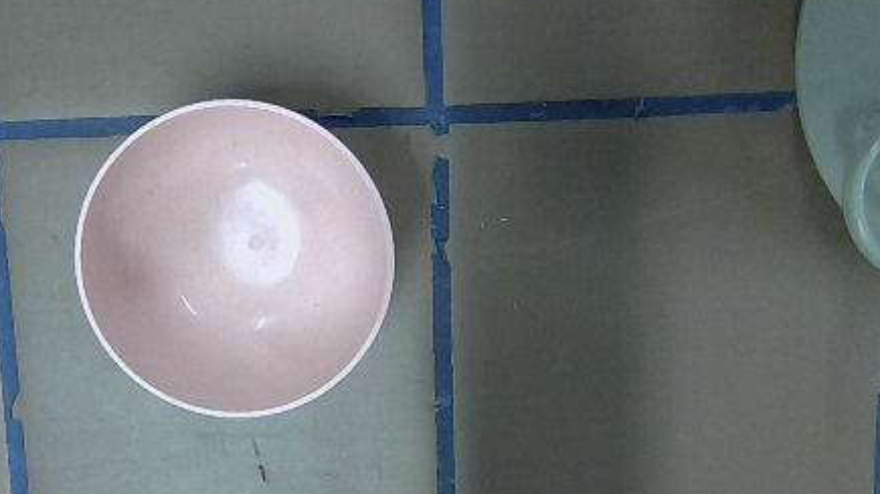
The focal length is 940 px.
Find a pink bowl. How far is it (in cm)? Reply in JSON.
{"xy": [233, 248], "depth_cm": 49.4}
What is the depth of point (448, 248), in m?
0.50
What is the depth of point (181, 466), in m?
0.52
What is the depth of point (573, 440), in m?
0.51
